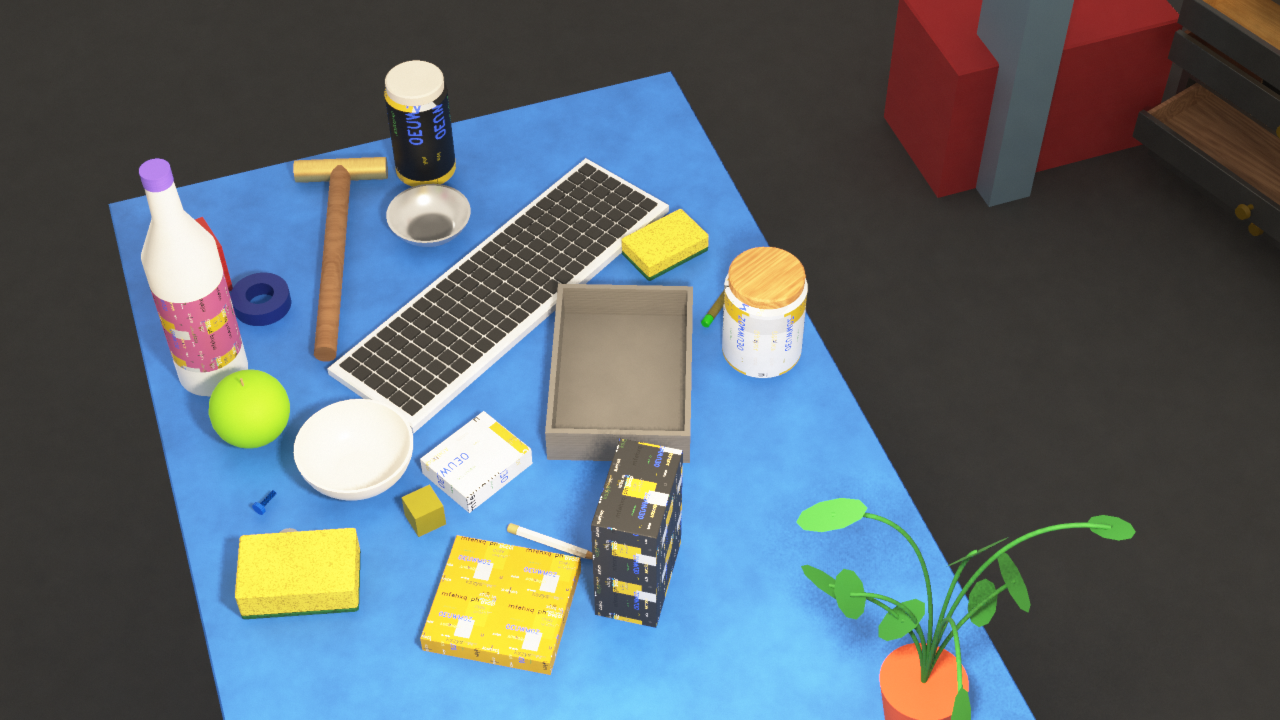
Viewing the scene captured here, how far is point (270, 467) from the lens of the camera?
6.042 feet

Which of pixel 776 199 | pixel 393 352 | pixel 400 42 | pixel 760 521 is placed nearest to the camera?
pixel 760 521

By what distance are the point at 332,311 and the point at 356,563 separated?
346mm

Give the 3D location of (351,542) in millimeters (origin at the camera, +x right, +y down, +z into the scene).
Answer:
(-285, 180, 1730)

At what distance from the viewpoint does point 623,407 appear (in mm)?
1888

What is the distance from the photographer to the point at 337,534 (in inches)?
68.35

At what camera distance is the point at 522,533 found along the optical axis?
69.88 inches

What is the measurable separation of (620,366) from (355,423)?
29.5cm

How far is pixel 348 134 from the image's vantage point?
3.36m

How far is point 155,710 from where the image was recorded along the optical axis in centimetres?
254.9

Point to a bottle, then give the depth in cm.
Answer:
(188,288), 177.8 cm

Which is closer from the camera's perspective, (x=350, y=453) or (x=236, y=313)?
(x=350, y=453)

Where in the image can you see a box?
(637, 532)

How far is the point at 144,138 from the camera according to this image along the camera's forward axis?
335.5 cm

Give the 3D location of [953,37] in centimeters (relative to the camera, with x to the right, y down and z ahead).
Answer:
(55.0, -56.6, 307.1)

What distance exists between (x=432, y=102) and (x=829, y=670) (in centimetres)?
80.6

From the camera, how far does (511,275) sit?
200.1 centimetres

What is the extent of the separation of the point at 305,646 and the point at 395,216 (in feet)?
1.89

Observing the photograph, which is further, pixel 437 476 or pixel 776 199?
pixel 776 199
